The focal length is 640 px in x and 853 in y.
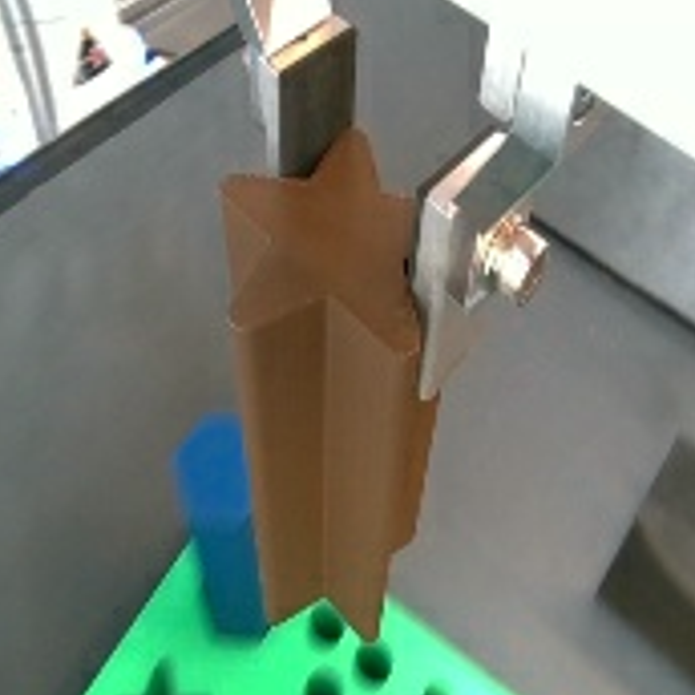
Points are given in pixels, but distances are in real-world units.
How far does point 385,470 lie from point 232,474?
167 millimetres

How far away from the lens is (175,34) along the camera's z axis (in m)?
0.848

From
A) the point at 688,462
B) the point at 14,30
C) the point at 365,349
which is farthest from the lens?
the point at 14,30

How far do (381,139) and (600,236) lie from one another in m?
0.216

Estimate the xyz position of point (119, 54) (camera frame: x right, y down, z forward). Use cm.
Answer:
(-20.1, -19.3, 56.5)

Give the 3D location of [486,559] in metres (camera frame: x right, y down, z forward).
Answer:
(0.098, 0.112, 0.441)

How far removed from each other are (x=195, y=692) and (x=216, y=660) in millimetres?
17

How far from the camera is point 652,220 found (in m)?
0.570

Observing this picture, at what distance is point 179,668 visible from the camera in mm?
345

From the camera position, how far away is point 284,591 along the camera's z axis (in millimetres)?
177

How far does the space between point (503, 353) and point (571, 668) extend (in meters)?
0.206

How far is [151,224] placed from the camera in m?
0.419

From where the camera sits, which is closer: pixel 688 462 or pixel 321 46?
pixel 321 46

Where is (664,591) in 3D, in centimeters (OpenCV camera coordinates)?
(19.4, 11.2, 38.3)

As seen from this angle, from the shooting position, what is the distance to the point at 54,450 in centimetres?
37.6

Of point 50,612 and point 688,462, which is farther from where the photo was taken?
point 688,462

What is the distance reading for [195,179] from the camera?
438 mm

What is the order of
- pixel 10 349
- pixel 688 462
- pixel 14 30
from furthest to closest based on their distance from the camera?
1. pixel 14 30
2. pixel 688 462
3. pixel 10 349

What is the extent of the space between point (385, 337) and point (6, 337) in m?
0.320

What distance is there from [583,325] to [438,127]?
18.2 centimetres

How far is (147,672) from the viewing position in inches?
13.50

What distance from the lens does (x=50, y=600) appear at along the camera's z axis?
0.369 meters

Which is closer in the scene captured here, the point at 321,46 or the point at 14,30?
the point at 321,46
